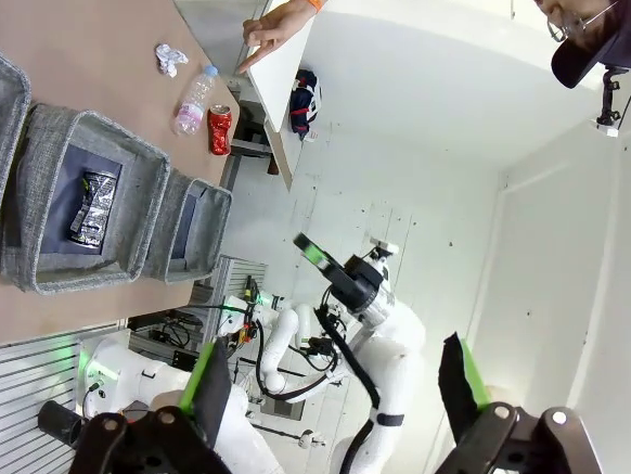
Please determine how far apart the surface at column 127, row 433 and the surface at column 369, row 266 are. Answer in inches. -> 25.1 in
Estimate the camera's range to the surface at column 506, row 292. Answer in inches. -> 121.2 in
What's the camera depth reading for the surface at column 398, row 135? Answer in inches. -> 142.9 in
